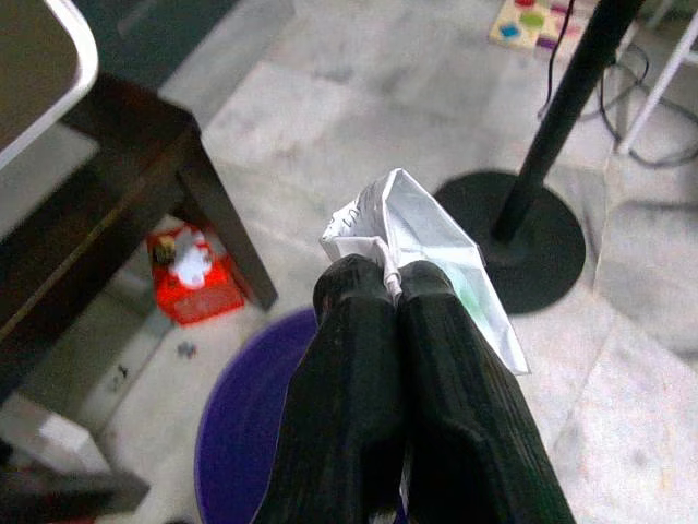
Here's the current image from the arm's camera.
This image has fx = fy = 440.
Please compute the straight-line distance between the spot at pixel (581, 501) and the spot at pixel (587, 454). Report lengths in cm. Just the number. 6.4
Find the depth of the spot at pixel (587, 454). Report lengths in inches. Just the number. 25.6
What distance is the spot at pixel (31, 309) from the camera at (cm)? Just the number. 31.1
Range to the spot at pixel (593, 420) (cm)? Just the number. 67.0
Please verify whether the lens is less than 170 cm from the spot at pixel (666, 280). yes
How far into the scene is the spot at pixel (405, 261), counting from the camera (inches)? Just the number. 4.3
